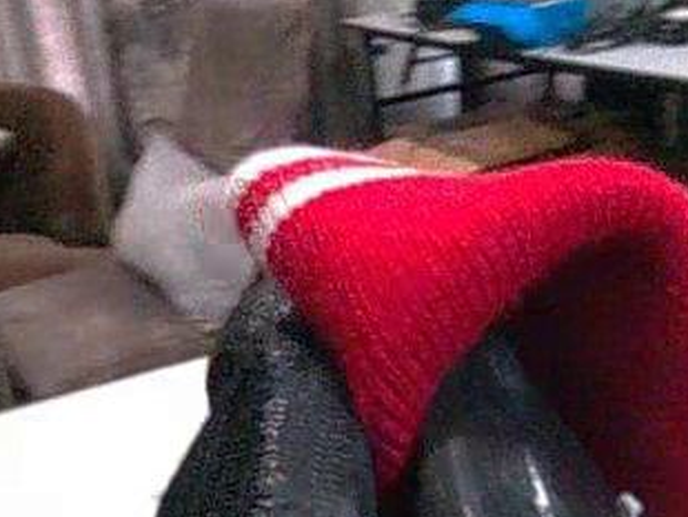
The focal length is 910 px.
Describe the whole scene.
A red knitted item with white stripes is held up close to the camera by dark gripper fingers. Behind it, a blurry room shows a brownish sofa with a pale cushion and a white surface at the lower left. At the upper right there is a table with something bright blue on it.
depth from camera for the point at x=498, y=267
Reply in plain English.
It's about 6.8 cm away.
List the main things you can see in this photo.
Striped knit fabric, dark gripper fingers, sofa, cushion, tables, blue item
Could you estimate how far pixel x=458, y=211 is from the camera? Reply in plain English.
Somewhere near 7.0 cm.
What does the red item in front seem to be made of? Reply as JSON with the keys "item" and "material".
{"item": "red item", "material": "knitted fabric"}
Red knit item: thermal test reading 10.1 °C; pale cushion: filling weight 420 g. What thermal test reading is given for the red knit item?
The thermal test reading given for the red knit item is 10.1 °C.
